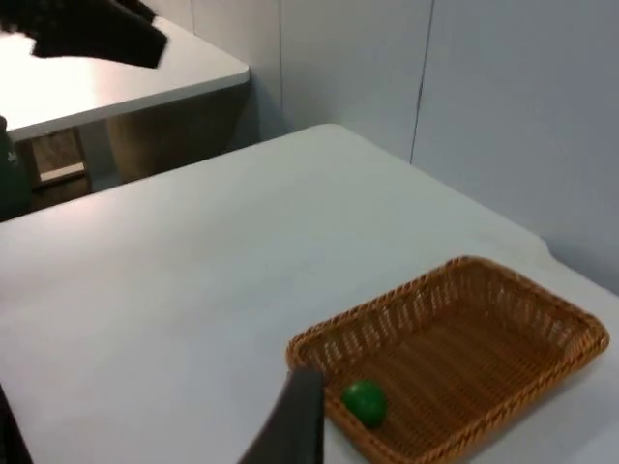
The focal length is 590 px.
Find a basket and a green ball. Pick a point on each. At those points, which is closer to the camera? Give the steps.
Basket: at (462, 345), depth ≈ 66.0 cm
Green ball: at (364, 398), depth ≈ 55.4 cm
Compare the depths: 55.4 < 66.0
Answer: green ball
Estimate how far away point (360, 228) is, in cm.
86.1
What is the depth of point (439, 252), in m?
0.816
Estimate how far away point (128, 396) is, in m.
0.612
